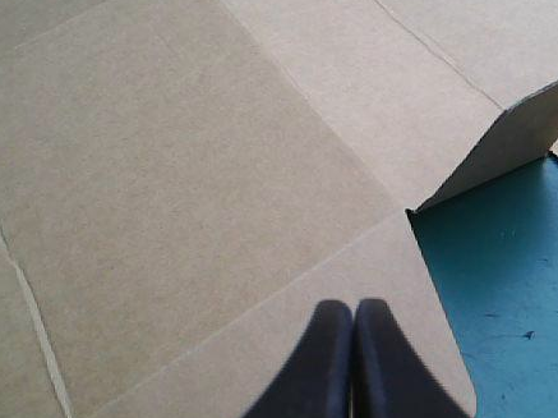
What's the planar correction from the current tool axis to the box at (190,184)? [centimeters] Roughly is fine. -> 9 centimeters left, 5 centimeters down.
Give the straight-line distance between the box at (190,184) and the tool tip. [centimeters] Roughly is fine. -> 25 centimeters.
